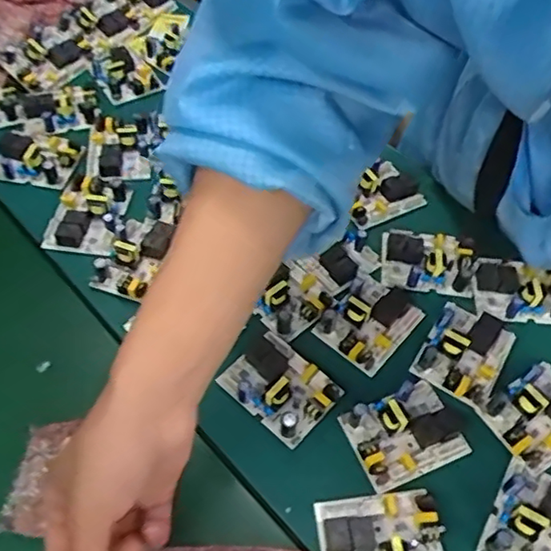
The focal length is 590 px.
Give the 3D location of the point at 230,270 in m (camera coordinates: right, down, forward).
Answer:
(-0.025, -0.003, 0.324)

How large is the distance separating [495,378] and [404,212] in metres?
0.189

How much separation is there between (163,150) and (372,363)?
246 millimetres

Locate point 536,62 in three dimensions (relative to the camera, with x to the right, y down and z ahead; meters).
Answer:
(0.125, -0.101, 0.280)

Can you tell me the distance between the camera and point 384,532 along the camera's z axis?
0.399 meters

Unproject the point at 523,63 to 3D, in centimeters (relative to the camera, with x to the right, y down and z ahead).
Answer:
(11.9, -10.1, 28.0)

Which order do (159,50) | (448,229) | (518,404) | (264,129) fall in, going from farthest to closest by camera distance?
(159,50)
(448,229)
(518,404)
(264,129)

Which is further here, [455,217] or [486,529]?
[455,217]

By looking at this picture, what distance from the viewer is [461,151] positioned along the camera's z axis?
50.7cm

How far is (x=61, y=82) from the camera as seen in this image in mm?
705

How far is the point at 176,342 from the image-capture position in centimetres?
31.6

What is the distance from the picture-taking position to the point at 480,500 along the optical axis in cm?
41.0

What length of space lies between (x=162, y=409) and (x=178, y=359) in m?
0.028

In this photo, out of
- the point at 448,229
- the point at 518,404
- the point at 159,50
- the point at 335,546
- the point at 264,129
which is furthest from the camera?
the point at 159,50

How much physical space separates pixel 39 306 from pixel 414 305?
1.235 ft

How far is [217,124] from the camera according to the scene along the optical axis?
1.008ft

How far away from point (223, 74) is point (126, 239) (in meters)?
0.264

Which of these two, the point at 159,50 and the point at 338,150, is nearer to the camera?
the point at 338,150

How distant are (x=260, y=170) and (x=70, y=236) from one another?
11.33 inches

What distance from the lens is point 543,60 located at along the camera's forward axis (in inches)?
10.95

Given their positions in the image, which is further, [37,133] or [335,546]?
[37,133]

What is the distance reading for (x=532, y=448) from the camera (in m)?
0.436

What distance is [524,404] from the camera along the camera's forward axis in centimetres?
45.2
